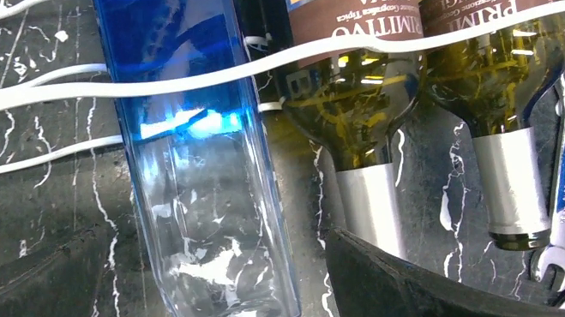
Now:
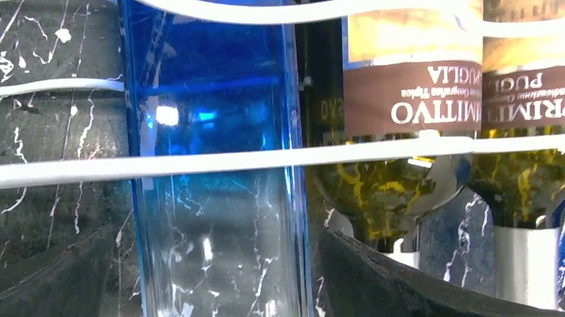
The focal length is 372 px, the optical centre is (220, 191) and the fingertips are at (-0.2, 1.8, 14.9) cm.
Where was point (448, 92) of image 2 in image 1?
[378, 10]
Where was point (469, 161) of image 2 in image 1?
[413, 72]
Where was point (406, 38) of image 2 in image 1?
out of view
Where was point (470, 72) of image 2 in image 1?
out of view
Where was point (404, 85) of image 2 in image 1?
[338, 12]
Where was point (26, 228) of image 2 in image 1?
[55, 197]
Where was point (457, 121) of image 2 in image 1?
[391, 33]
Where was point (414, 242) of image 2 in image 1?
[384, 152]
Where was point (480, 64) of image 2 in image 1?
out of view
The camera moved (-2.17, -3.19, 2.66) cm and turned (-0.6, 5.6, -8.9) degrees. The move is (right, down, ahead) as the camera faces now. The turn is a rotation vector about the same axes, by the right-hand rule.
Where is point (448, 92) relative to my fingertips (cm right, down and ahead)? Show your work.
Match in image 1: (378, 10)
Lens distortion: small
Corrected for the turn = (378, 10) rotated by (0.6, -5.6, 8.9) degrees = (362, 35)
Shift in x = 362 - 448 = -86 px
Pixels from centre = 362 - 220 = 142 px
Depth = (focal length × move right - pixels from centre × move ahead) / shift = (372 × (-2.17) - 142 × 2.66) / (-86) = (-807.24 - 377.72) / (-86) = -1184.96 / (-86) = 13.8 cm
Right of the camera = (x - centre x) × depth / focal length = (448 - 220) × 13.8 / 372 = 8.5 cm
Down from the camera = (y - centre y) × depth / focal length = (92 - 191) × 13.8 / 372 = -3.7 cm
Offset = (right, down, depth) - fingertips = (8.5, -3.7, 13.8) - (-0.2, 1.8, 14.9) = (8.7, -5.5, -1.1) cm
Would closing now pinch that exact spot? no
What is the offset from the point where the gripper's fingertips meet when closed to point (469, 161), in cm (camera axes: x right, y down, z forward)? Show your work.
Match in image 1: (413, 72)
Lens distortion: small
Corrected for the turn = (413, 72) rotated by (0.6, -5.6, 8.9) degrees = (385, 101)
Shift in x = 385 - 469 = -84 px
Pixels from centre = 385 - 220 = 165 px
Depth = (focal length × move right - pixels from centre × move ahead) / shift = (372 × (-2.17) - 165 × 2.66) / (-84) = (-807.24 - 438.9) / (-84) = -1246.14 / (-84) = 14.8 cm
Right of the camera = (x - centre x) × depth / focal length = (469 - 220) × 14.8 / 372 = 9.9 cm
Down from the camera = (y - centre y) × depth / focal length = (161 - 191) × 14.8 / 372 = -1.2 cm
Offset = (right, down, depth) - fingertips = (9.9, -1.2, 14.8) - (-0.2, 1.8, 14.9) = (10.1, -3.0, -0.1) cm
Would closing now pinch that exact spot? no
